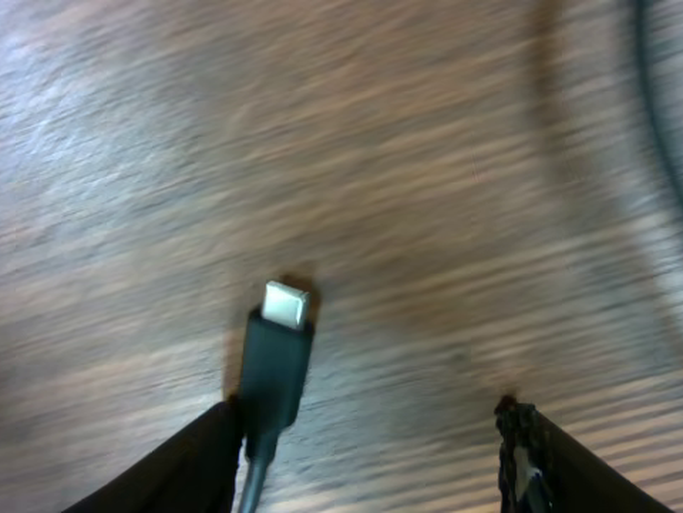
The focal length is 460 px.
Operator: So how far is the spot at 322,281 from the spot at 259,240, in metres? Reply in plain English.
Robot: They're about 0.013 meters apart.
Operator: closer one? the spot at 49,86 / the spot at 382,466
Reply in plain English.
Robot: The spot at 49,86 is in front.
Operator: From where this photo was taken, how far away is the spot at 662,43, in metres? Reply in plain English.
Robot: Roughly 0.067 meters from the viewpoint.
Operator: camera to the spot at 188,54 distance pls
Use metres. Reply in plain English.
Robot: It's roughly 0.072 meters from the lens.
